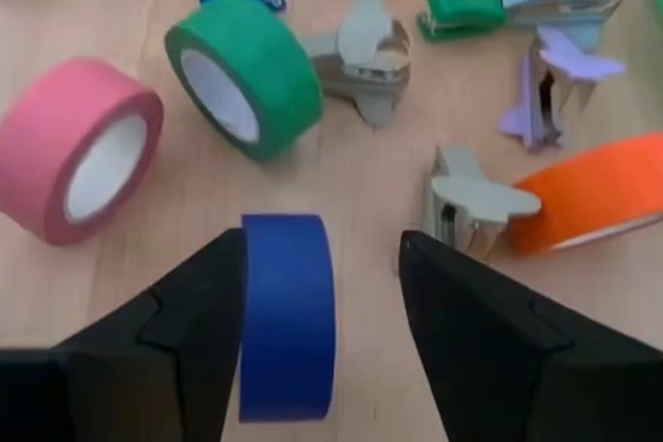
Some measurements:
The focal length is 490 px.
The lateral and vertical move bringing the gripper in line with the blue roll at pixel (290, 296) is 1cm left and 2cm down.
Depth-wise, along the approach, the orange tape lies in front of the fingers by 5cm.
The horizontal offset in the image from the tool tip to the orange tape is 10cm right.
